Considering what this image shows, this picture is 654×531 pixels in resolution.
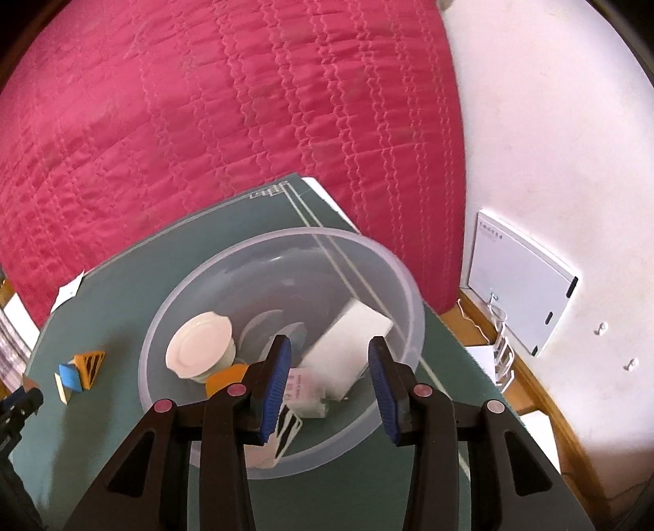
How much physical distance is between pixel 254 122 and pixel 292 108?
0.088 metres

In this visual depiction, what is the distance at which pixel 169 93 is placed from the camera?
0.351 m

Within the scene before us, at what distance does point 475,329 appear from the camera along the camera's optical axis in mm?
895

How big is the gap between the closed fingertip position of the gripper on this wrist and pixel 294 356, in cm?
5.8

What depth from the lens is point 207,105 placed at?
0.399 meters

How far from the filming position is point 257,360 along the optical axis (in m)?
0.179

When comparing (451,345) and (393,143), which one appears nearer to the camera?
(451,345)

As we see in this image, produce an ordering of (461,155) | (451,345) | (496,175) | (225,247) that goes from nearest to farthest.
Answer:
(451,345)
(225,247)
(496,175)
(461,155)

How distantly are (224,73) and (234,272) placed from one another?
0.458 metres

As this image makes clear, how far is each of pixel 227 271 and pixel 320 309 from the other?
0.109 m

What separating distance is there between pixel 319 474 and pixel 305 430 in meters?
0.030

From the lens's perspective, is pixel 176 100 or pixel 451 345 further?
pixel 176 100

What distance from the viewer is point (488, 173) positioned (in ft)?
1.926

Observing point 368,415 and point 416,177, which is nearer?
point 368,415

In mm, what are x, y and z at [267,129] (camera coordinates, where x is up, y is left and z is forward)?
(322, 130, 473)

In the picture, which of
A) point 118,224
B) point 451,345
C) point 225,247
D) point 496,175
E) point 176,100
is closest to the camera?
point 451,345

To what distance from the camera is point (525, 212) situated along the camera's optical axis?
511mm

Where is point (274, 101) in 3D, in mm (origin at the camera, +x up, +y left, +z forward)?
(378, 115, 439)

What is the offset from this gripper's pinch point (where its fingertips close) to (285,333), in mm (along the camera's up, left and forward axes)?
(-8, 34, 62)

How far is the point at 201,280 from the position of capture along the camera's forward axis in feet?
0.766

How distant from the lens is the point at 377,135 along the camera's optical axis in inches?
21.13

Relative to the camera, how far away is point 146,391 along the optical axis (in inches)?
5.24

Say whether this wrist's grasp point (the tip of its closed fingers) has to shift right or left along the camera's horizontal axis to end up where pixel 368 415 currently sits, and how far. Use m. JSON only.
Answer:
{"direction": "right", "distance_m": 0.018}

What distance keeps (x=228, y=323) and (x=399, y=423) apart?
0.154 meters

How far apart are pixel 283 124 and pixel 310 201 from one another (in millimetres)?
238

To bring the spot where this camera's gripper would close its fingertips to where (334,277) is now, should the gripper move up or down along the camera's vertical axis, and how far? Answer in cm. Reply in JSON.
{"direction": "up", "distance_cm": 3.6}

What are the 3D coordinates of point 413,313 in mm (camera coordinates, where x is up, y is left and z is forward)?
(-23, -53, 147)
